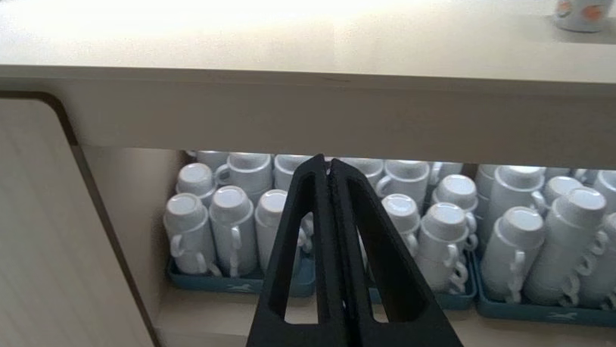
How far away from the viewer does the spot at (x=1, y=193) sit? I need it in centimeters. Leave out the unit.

59.2

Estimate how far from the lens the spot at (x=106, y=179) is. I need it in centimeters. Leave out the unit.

61.3

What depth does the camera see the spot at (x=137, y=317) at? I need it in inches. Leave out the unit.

29.6

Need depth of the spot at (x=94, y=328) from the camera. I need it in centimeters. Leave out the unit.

79.1

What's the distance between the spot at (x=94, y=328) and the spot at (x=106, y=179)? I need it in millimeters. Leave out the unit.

321

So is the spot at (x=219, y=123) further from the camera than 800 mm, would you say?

No.

